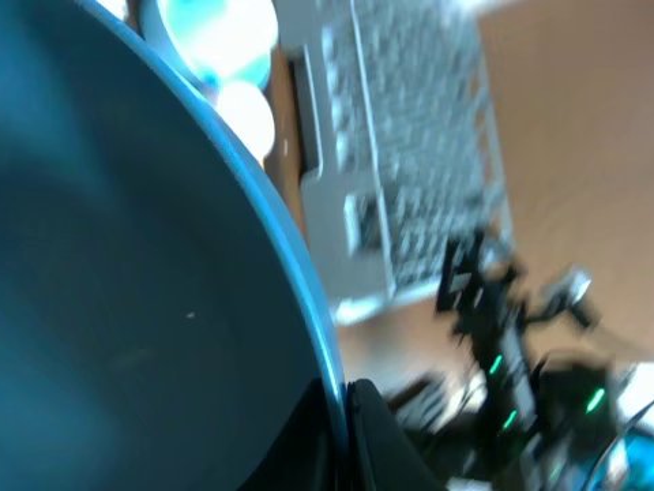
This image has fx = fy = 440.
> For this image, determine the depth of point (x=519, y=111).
97.9 cm
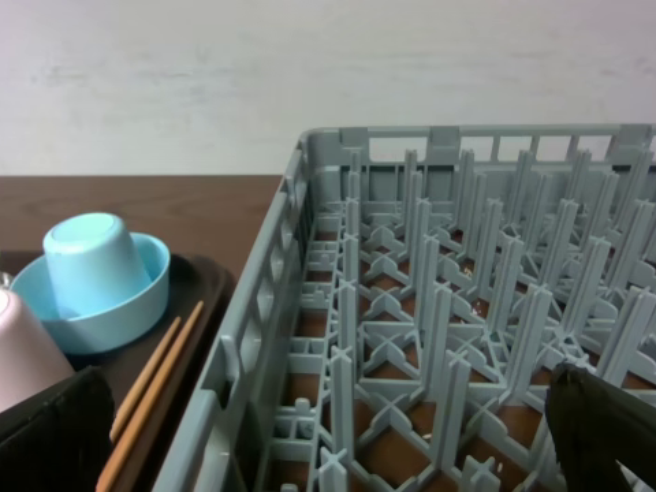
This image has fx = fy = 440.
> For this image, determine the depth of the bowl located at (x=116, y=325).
32.7 cm
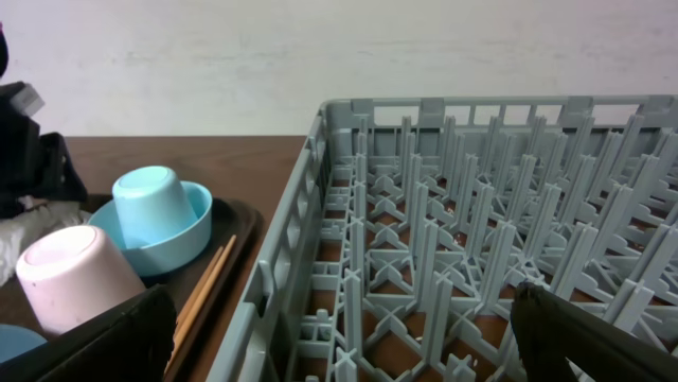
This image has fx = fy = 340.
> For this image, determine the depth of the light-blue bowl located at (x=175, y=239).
32.0 cm
